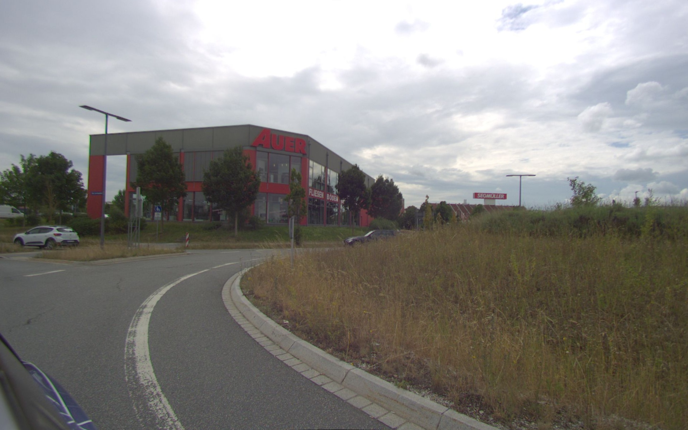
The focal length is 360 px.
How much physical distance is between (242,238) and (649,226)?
2962 cm

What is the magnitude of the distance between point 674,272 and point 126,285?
10627mm

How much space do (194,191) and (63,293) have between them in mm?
35206

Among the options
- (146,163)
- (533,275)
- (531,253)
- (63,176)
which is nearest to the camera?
(533,275)

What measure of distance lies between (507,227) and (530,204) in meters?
1.12

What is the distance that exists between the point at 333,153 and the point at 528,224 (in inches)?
1746

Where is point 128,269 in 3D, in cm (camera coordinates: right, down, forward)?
(-717, 184, 1218)

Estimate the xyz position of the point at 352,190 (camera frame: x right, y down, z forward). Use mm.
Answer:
(1487, -2423, 38750)

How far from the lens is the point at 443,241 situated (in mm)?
9195

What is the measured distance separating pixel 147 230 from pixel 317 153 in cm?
2161

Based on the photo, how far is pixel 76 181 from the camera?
3755cm

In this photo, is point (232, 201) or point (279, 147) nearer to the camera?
point (232, 201)

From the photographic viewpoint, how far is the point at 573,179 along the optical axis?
11.8 meters

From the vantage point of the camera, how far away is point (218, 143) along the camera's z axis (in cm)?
4036

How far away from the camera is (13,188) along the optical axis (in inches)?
1470

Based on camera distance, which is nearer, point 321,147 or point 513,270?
point 513,270

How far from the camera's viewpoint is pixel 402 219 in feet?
260

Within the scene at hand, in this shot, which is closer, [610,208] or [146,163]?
[610,208]

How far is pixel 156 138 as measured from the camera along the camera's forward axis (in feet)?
141

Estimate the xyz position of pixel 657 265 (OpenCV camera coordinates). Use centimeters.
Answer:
(511, 81, 573)

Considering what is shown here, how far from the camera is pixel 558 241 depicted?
24.6ft

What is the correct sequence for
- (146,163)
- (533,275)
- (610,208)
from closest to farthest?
(533,275) < (610,208) < (146,163)

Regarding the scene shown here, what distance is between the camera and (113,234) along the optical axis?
115ft
